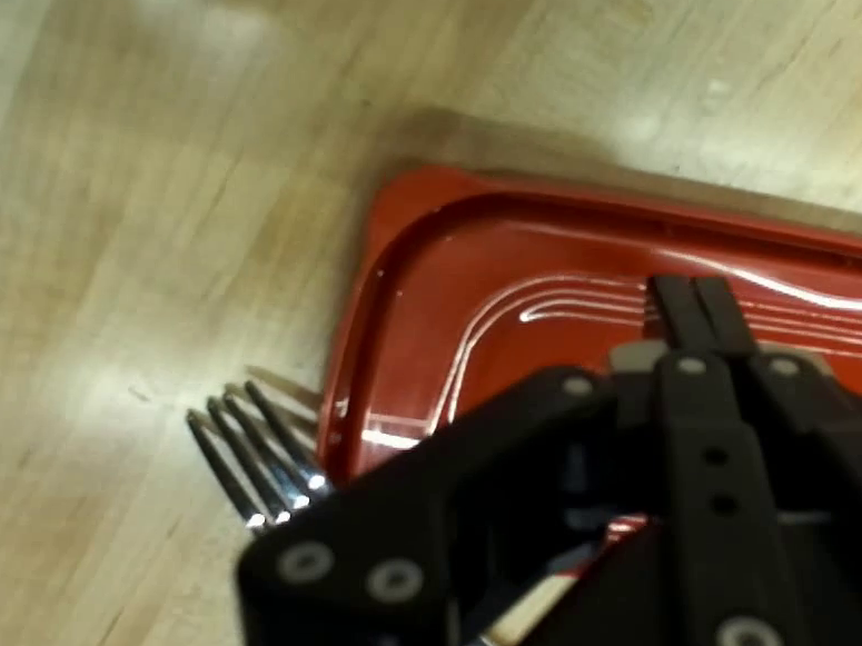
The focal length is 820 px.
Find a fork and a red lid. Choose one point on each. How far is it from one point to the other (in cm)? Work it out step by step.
Fork: at (286, 476), depth: about 21.1 cm
Red lid: at (508, 262), depth: about 19.1 cm
Difference across the image: about 8.1 cm
Depth difference = 21.1 - 19.1 = 2.0 cm
Distance = sqrt(difference across the image^2 + depth difference^2) = sqrt(8.1^2 + 2.0^2) = 8.3 cm
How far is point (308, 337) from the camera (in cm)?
19.8
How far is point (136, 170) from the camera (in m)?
0.171
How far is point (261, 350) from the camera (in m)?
0.197
